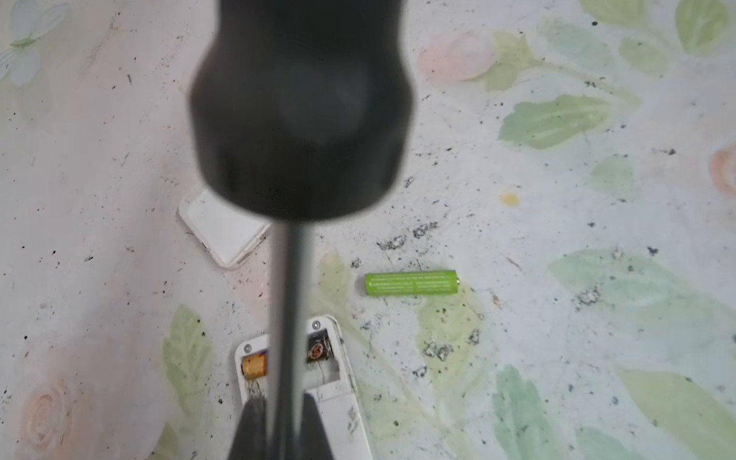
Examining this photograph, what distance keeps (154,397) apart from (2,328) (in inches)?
4.88

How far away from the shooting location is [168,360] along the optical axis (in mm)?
229

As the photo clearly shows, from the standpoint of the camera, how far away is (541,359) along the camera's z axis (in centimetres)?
21.2

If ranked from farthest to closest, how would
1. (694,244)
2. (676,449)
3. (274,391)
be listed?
(694,244) → (676,449) → (274,391)

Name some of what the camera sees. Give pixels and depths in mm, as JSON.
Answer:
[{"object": "white remote", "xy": [346, 441], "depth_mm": 194}]

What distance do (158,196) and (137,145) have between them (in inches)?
1.79

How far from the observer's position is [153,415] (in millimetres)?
222

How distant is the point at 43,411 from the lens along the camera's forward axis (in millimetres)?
228

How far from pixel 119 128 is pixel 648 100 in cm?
31.7

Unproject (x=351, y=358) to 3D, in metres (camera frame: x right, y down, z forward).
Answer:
(-0.010, 0.056, 0.220)

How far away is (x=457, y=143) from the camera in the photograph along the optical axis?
0.808 ft

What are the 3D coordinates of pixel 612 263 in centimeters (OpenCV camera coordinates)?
(10.4, 1.1, 22.0)

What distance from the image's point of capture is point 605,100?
24.4cm

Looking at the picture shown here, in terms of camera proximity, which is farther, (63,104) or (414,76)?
(63,104)

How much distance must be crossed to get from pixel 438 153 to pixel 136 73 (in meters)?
0.231

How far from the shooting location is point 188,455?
214 mm

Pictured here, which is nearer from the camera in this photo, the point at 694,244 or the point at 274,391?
the point at 274,391

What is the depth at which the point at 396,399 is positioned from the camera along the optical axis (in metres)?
0.212
